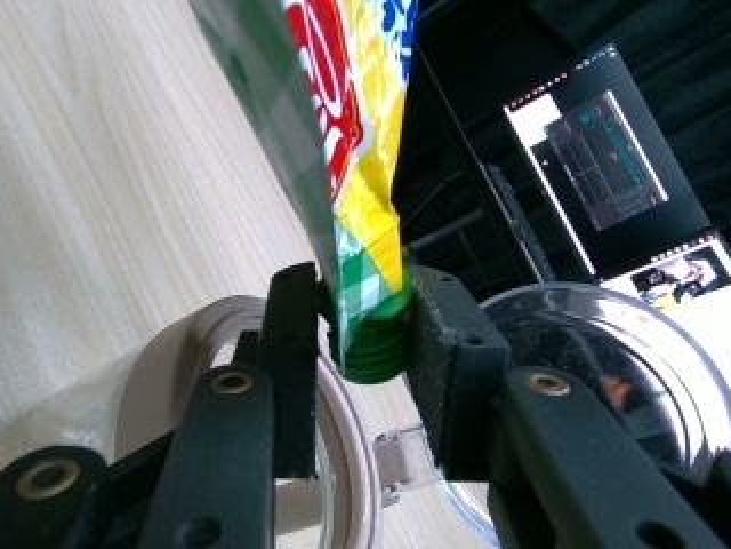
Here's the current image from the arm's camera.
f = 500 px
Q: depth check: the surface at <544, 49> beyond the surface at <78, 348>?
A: Yes
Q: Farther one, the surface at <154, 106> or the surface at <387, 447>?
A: surface at <154, 106>
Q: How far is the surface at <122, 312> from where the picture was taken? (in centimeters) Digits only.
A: 21.0
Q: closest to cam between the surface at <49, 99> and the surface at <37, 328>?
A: surface at <37, 328>
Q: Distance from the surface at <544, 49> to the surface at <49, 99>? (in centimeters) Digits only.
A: 189.1
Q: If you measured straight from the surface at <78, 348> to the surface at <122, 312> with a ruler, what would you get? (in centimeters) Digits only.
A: 3.0
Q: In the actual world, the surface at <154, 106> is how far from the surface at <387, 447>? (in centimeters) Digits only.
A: 26.1
